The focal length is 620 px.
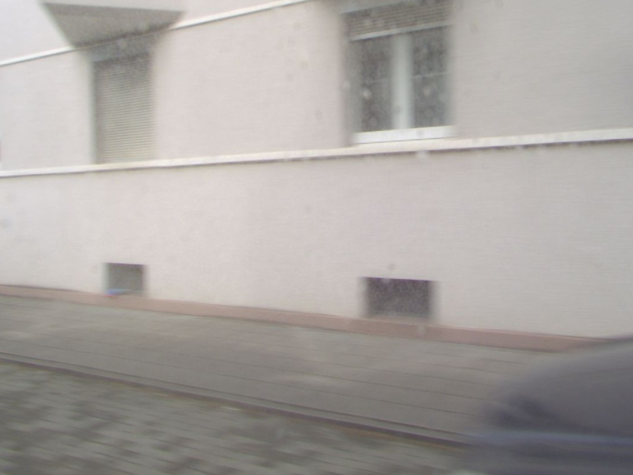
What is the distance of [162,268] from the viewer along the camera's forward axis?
26.1ft

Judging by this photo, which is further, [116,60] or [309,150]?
[116,60]

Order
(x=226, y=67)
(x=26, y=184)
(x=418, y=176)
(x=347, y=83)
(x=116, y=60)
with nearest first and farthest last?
(x=418, y=176) < (x=347, y=83) < (x=226, y=67) < (x=116, y=60) < (x=26, y=184)

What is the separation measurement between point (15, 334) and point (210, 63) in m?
3.63

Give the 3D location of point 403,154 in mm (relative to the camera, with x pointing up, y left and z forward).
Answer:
(779, -850, 5937)

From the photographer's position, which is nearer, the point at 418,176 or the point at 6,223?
the point at 418,176

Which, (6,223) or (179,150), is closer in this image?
(179,150)

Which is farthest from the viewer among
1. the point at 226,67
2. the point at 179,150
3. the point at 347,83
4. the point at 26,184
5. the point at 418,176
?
the point at 26,184

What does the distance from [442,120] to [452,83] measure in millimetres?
709

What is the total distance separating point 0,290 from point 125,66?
3976 millimetres

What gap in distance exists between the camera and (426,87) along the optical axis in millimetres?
6415

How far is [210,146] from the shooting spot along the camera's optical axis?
293 inches

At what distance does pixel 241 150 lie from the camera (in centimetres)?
713

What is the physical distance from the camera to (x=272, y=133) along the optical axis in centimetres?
686

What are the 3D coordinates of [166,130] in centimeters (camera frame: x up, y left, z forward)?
(129, 185, 782)

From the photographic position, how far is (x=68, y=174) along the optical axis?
29.3ft

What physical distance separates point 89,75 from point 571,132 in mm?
6435

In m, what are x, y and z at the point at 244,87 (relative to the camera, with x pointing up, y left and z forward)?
(1.64, 0.80, 7.04)

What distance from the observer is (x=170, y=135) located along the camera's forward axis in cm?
778

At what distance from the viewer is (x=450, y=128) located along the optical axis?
6274 millimetres

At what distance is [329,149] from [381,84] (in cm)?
190

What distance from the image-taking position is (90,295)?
868 centimetres

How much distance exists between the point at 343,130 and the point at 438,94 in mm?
1076
